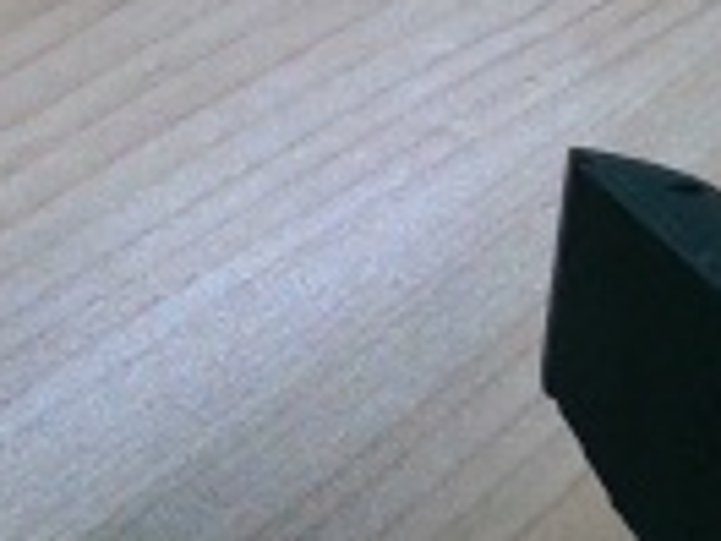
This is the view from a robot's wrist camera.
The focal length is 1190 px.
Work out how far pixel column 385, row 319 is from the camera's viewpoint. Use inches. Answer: around 5.7 inches
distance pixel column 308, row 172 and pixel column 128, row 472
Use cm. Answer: around 4.6 centimetres
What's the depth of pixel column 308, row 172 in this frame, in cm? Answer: around 15.4 centimetres
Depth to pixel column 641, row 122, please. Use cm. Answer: around 16.6 centimetres
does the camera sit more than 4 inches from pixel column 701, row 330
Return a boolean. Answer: false
